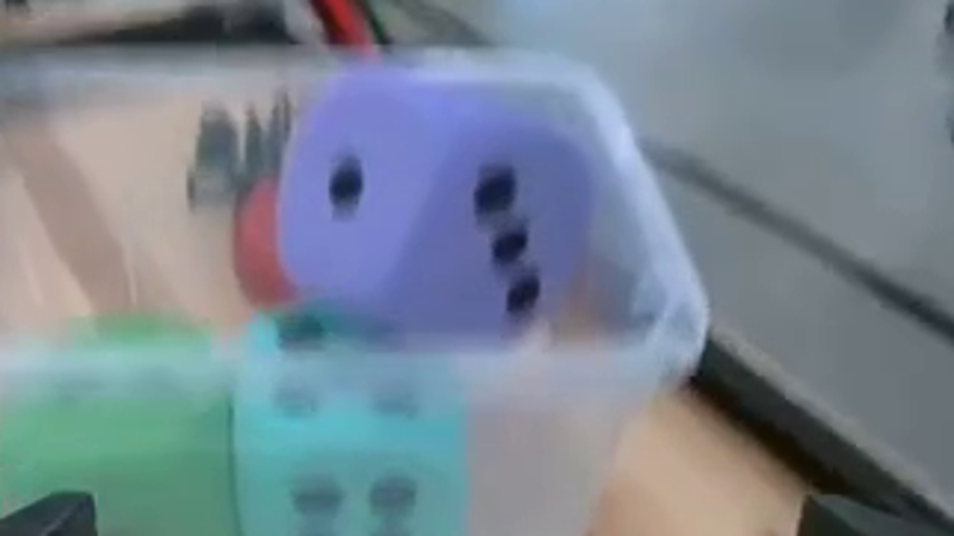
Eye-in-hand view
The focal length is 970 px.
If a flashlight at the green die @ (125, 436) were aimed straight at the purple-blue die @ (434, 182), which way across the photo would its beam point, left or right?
right
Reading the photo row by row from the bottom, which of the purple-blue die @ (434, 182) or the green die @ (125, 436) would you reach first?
the green die
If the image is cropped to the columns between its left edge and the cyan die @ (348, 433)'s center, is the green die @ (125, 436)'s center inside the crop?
yes
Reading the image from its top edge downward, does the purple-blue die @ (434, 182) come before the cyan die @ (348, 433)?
yes
